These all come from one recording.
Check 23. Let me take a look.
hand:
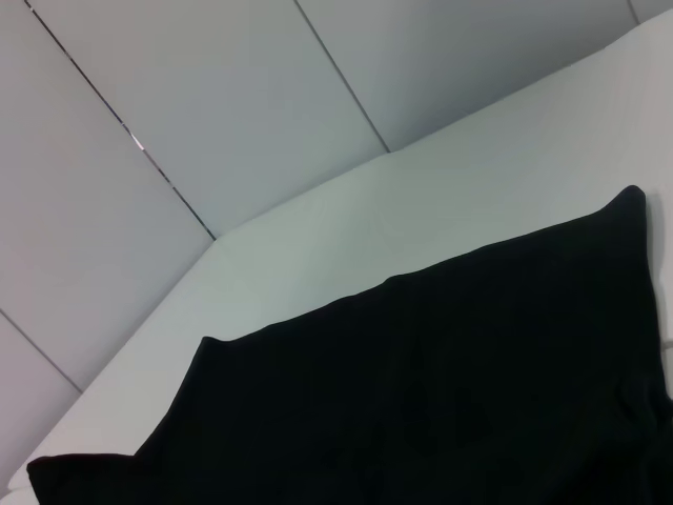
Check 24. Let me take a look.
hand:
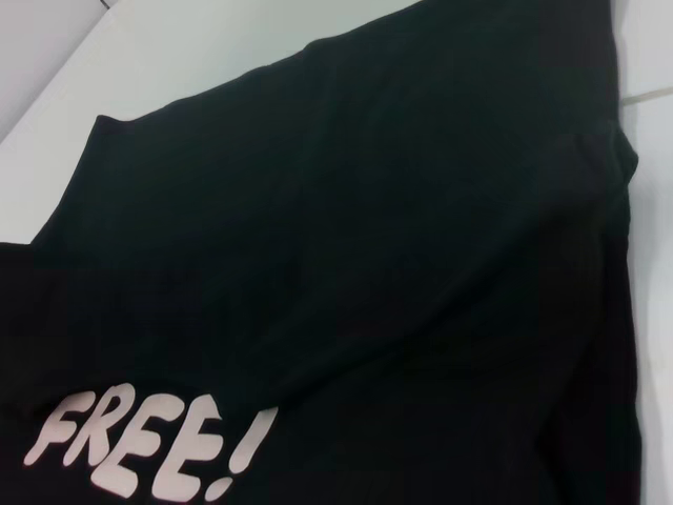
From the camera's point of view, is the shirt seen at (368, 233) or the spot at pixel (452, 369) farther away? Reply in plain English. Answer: The shirt seen at (368, 233), it's more distant.
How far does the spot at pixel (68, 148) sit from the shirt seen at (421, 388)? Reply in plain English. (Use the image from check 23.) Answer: 81.3 cm or so.
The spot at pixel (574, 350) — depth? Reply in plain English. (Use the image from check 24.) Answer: Roughly 24.2 cm.
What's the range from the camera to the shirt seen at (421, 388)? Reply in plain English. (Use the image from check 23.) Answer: About 45.7 cm.
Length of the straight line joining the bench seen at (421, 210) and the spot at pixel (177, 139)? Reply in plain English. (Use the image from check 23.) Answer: 55.8 cm or so.
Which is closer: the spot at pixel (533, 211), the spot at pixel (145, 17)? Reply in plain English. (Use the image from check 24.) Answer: I'd say the spot at pixel (533, 211).
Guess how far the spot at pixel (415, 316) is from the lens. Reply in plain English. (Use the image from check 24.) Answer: About 28.4 cm from the camera.
